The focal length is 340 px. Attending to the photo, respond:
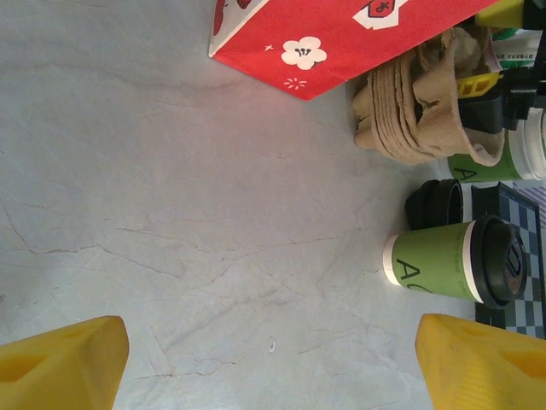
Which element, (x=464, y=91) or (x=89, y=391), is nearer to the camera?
(x=89, y=391)

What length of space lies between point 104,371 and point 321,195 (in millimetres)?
279

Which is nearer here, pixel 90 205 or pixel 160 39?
pixel 90 205

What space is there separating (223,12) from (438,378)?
0.28 metres

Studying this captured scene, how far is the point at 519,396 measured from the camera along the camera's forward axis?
2.26 inches

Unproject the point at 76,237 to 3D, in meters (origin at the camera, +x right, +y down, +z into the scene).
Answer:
(-0.120, 0.019, 0.207)

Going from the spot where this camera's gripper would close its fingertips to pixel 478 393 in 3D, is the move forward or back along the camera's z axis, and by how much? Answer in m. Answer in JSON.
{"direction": "back", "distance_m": 0.025}

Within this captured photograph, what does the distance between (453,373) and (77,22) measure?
0.28 meters

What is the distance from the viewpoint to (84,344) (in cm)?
7.4

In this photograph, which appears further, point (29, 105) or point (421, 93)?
point (421, 93)

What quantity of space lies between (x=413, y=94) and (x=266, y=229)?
7.33 inches

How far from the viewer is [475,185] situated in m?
0.56

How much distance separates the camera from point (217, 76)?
11.11 inches

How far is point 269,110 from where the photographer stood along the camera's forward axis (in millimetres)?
311

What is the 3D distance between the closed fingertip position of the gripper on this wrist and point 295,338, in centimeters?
22.5

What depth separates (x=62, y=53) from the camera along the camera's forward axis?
0.21 meters

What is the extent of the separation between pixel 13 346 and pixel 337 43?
256 millimetres

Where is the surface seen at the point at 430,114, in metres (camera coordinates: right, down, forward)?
(0.143, -0.081, 0.294)

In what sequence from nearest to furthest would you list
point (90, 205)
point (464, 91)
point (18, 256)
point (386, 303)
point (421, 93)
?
point (18, 256)
point (90, 205)
point (464, 91)
point (421, 93)
point (386, 303)

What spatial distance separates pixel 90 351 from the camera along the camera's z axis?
0.250 ft

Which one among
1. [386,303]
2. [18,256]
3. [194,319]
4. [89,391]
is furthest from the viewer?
[386,303]

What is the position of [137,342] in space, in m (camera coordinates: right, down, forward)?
(-0.087, 0.090, 0.222)

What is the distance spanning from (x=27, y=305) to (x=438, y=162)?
50.9cm

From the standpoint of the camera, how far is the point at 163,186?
0.24 metres

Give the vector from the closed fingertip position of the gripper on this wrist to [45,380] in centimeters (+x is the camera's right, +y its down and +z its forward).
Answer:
(-4.2, -0.3, -3.1)

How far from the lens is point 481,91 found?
0.859ft

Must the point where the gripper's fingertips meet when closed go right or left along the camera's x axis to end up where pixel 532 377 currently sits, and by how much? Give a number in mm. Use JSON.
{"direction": "right", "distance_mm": 49}
